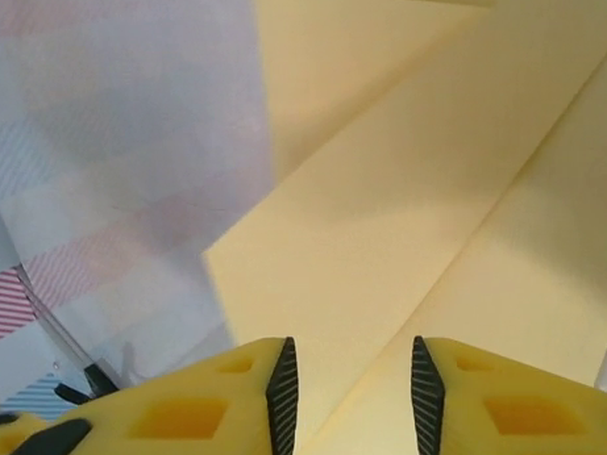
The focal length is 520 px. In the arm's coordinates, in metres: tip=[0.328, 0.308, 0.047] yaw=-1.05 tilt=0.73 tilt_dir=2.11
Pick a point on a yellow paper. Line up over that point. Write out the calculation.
Yellow paper: at (368, 212)
Spot straight below the gripper: (460, 268)
Offset right in the picture ~ -0.026 m
Offset up in the picture ~ 0.005 m
Picture right, in the arm's axes = (cos(yaw), sin(yaw)) = (cos(-1.05), sin(-1.05)) = (0.498, -0.867)
Picture up, in the arm's axes = (-sin(yaw), cos(yaw)) = (0.867, 0.498)
Move = offset right * picture right + offset up * picture up = -0.026 * (0.498, -0.867) + 0.005 * (0.867, 0.498) = (-0.009, 0.025) m
Target = tip + move = (0.328, 0.308) + (-0.009, 0.025) = (0.319, 0.333) m
Length of the move = sqrt((-0.009)**2 + 0.025**2) = 0.027 m
Lined up to begin with (within 0.02 m)? 0.027 >= 0.02, so no
